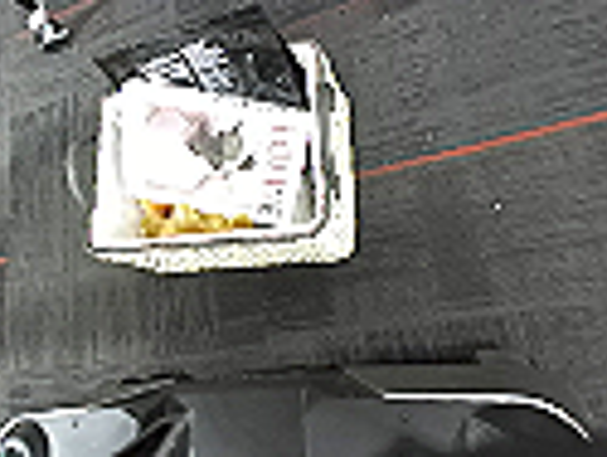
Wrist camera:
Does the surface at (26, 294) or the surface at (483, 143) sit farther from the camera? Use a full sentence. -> Given the surface at (26, 294) and the surface at (483, 143), the farther one from the lens is the surface at (26, 294).
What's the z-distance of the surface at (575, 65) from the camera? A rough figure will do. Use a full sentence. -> In camera coordinates, the surface at (575, 65) has a depth of 646 millimetres.
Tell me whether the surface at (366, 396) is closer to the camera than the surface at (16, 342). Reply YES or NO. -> YES
